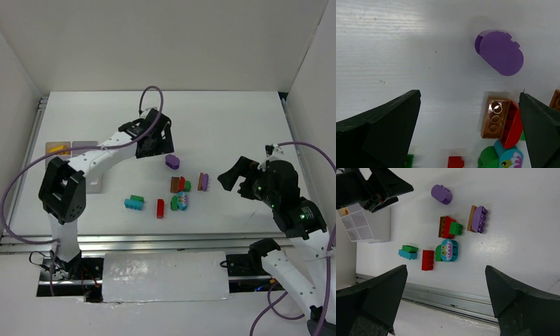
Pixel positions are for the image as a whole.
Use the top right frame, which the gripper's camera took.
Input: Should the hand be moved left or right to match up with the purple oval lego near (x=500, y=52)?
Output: From what I can see, right.
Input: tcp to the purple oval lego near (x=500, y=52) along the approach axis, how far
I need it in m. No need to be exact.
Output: 0.08 metres in the pointing direction.
